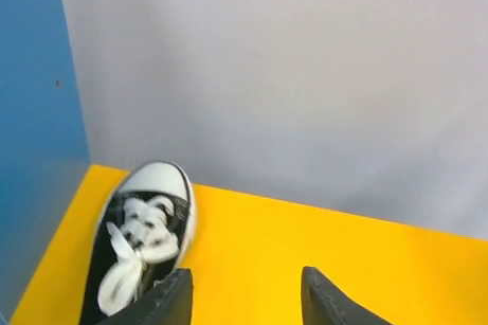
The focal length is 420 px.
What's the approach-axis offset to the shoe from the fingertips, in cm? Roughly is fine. About 14 cm, forward only.
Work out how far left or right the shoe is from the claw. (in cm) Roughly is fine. About 8 cm to the left, I think.
